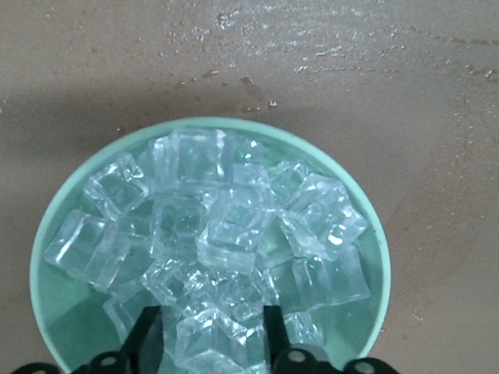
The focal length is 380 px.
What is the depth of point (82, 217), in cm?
13.7
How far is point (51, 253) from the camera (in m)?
0.137
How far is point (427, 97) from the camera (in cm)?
17.7
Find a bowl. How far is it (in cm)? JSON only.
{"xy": [76, 330], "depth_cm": 15.3}
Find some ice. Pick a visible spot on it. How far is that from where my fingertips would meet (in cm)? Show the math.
Where the fingertips would meet: pixel (211, 325), depth ≈ 16.4 cm
Ice: pixel (322, 223), depth ≈ 14.2 cm
Ahead = object depth - fingertip depth = 14.2 - 16.4 = -2.2 cm
Right of the fingertips ≈ 4.3 cm
Down from the fingertips ≈ -4.7 cm
Straight-line distance = √(ahead² + right² + down²) = √((-2.2)² + 4.3² + (-4.7)²) = 6.7 cm
